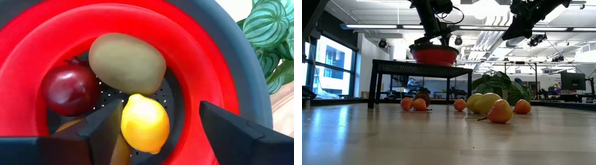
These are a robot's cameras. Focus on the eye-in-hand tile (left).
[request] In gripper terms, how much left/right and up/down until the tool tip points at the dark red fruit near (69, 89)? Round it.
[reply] left 7 centimetres and up 1 centimetre
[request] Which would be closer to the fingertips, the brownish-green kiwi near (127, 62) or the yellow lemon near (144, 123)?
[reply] the yellow lemon
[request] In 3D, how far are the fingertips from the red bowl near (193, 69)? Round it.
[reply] 5 centimetres
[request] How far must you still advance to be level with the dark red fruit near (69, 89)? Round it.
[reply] 1 centimetre
